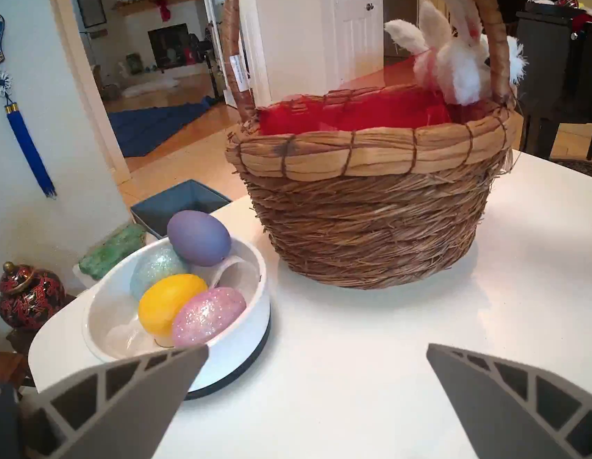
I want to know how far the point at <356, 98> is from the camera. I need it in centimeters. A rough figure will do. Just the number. 36
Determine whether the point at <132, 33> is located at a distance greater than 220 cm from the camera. Yes
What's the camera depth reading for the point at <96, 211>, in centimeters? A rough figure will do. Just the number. 131
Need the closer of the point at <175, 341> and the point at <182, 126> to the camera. point at <175, 341>
